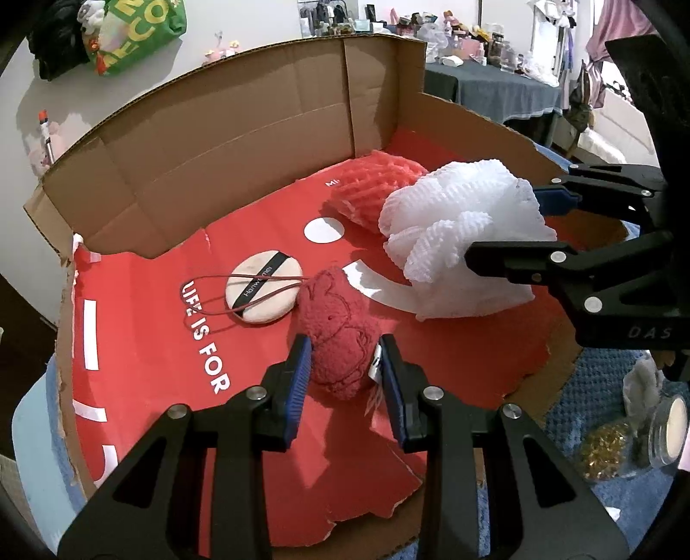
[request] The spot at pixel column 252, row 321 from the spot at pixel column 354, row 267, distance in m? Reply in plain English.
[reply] About 0.077 m apart.
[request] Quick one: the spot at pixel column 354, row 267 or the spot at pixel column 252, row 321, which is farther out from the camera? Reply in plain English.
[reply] Probably the spot at pixel column 354, row 267.
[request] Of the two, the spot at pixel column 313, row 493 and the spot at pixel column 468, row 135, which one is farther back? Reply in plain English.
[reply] The spot at pixel column 468, row 135 lies farther out.
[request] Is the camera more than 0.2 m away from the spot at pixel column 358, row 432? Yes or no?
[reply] No
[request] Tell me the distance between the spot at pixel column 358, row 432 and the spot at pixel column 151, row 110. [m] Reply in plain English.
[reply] ~0.247 m
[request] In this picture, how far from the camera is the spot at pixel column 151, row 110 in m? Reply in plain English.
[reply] The depth is 0.126 m.
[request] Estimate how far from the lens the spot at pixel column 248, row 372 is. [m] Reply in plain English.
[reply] It's roughly 0.143 m from the lens.
